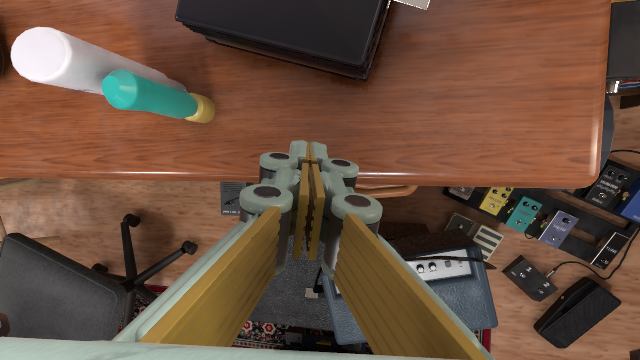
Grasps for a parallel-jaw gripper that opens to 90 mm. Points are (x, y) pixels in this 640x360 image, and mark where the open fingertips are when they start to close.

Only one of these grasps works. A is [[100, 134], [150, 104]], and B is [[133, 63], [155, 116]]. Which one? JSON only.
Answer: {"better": "B", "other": "finger_hits_object"}

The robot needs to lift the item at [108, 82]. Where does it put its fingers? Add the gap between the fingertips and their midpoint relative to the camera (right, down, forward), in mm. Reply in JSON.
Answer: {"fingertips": [[134, 122], [145, 64]], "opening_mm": 59, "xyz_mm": [-181, -86, 311]}

